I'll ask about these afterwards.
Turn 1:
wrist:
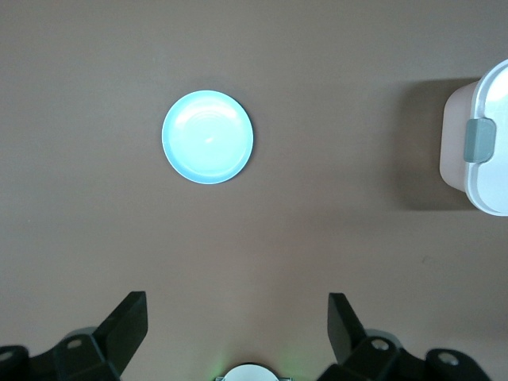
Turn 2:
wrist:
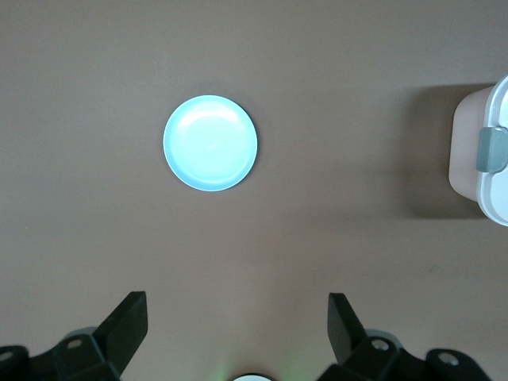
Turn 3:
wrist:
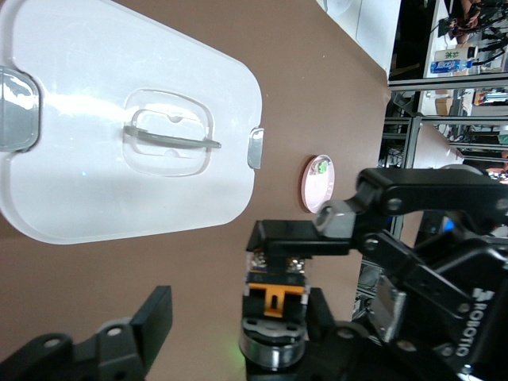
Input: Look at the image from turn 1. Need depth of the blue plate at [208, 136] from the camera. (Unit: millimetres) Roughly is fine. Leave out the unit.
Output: 629
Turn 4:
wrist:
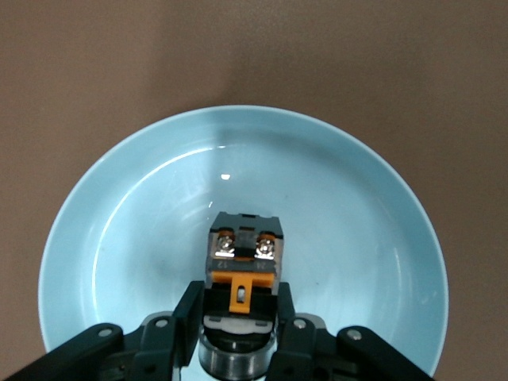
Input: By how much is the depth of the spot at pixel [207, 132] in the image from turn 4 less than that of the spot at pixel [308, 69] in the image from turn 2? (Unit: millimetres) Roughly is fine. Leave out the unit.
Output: 440
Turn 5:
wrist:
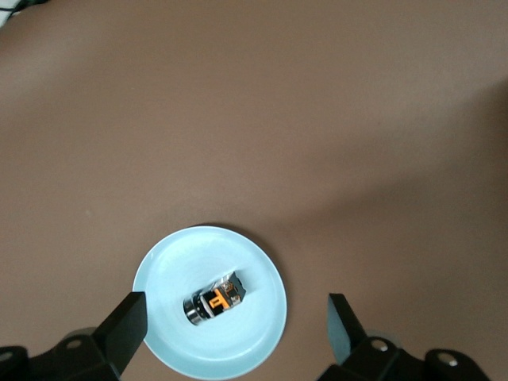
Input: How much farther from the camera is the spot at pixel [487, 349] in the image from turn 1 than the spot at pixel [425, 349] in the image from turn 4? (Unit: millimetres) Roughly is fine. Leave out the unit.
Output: 545
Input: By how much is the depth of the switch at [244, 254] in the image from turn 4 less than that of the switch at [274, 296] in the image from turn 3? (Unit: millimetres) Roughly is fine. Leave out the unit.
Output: 34
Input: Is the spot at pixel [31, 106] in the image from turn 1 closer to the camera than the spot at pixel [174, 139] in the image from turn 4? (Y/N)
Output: N
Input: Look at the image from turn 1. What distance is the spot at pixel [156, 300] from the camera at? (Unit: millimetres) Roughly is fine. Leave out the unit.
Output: 717
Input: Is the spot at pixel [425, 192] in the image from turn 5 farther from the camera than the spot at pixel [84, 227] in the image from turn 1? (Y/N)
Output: N
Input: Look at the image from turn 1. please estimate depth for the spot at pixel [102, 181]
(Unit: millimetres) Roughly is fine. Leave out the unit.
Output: 669
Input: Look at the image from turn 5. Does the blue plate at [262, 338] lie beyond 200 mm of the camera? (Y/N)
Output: Y
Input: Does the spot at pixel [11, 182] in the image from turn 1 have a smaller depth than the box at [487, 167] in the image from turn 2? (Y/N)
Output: N
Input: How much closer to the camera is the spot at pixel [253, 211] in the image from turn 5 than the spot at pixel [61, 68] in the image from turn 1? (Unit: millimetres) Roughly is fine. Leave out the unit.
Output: 260
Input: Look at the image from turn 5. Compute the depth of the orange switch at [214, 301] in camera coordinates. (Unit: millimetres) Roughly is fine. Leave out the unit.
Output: 341
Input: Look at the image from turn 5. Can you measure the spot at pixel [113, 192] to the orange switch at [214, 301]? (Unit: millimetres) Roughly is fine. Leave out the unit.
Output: 185
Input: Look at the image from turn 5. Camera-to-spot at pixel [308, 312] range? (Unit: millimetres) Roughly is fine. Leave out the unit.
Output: 367
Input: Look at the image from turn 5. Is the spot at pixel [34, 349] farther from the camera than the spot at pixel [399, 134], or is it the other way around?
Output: spot at pixel [34, 349]
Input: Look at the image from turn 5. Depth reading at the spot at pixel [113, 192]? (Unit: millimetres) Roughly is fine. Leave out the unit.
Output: 383
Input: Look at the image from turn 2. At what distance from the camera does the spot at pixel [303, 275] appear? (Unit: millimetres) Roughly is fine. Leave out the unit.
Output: 659
